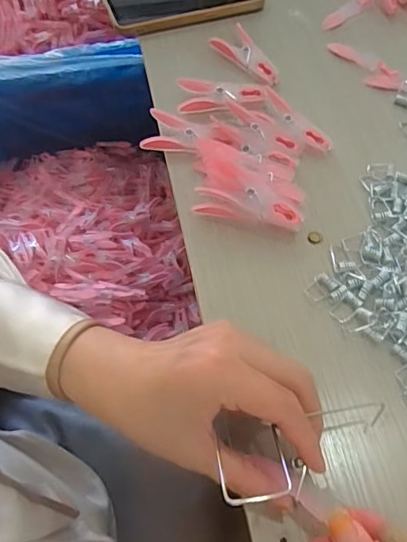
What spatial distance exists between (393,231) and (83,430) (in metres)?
0.327

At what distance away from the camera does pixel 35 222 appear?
0.876 metres

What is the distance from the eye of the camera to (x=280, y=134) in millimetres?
387

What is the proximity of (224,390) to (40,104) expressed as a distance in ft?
3.092

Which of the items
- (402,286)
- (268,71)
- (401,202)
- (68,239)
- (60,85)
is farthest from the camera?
(60,85)

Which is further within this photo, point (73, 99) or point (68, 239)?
point (73, 99)

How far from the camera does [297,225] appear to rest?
0.339 meters

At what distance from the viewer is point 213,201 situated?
0.347 metres

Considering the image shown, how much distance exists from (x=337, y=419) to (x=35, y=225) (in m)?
0.719

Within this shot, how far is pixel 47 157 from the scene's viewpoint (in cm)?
104.7

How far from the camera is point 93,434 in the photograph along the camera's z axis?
17.88 inches

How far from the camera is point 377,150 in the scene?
41.7 centimetres

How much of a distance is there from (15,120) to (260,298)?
0.891 meters

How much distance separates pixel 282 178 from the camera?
35.9 centimetres

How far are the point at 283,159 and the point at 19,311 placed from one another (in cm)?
21.8

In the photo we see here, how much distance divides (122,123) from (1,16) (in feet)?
1.055

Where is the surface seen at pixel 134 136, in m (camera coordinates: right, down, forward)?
(-0.153, -0.312, 1.117)

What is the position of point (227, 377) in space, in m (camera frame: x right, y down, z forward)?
(0.013, 0.052, 0.233)

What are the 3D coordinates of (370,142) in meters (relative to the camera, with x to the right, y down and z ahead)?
(0.154, -0.118, 0.420)

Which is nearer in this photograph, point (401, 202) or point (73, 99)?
point (401, 202)

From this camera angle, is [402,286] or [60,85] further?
[60,85]

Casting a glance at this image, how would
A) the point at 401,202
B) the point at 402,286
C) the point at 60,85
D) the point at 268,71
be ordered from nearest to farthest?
the point at 402,286, the point at 401,202, the point at 268,71, the point at 60,85

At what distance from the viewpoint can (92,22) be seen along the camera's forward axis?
104.9 centimetres
